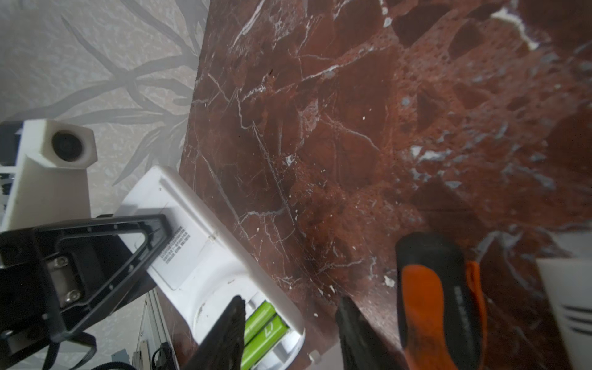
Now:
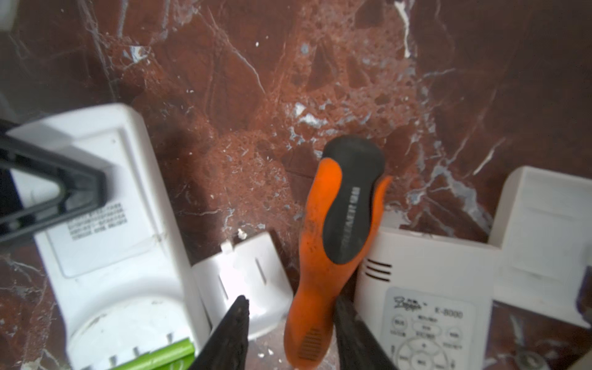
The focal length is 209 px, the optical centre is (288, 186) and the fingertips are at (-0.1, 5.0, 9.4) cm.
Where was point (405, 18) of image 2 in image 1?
[513, 18]
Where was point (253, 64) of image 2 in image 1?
[364, 133]
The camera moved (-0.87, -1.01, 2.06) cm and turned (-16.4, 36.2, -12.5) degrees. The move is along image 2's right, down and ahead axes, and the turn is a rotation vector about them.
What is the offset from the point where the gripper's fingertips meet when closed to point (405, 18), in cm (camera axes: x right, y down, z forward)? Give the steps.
Match in image 1: (513, 18)
Lens distortion: small, but non-square pixels can throw off triangulation
Estimated depth ≈ 10.4 cm
Right of the camera ≈ 5.9 cm
Down from the camera ≈ -7.8 cm
From the fingertips = (right, down, depth) - fingertips = (5.9, -7.8, 10.4) - (-0.1, 5.0, 9.4) = (6.0, -12.8, 1.0) cm
Is that point where the fingertips would close? no
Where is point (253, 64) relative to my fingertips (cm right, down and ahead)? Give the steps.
Match in image 1: (364, 133)
Lens distortion: small
Corrected for the turn = (364, 133) rotated by (16.4, -36.2, 12.5) degrees = (246, 70)
Disparity in x = 246 - 253 = -7 px, too small to triangulate
Estimated depth ≈ 11.7 cm
Right of the camera ≈ -2.0 cm
Down from the camera ≈ -6.4 cm
From the fingertips = (right, down, depth) - fingertips = (-2.0, -6.4, 11.7) - (-0.1, 5.0, 9.4) = (-1.9, -11.4, 2.3) cm
Is that point where the fingertips would close? no
